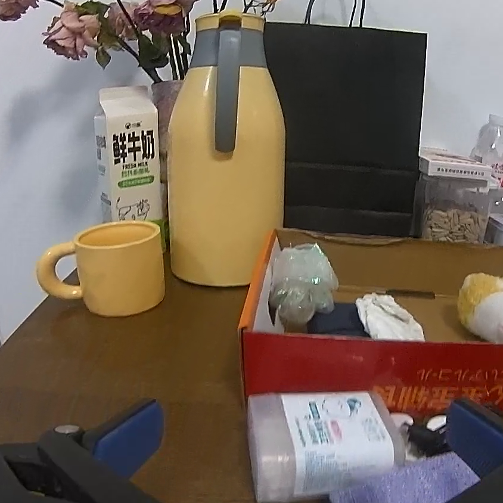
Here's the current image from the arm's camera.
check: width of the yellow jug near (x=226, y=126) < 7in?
yes
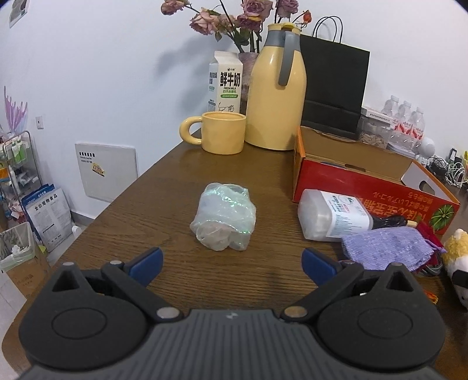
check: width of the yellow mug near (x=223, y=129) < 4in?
no
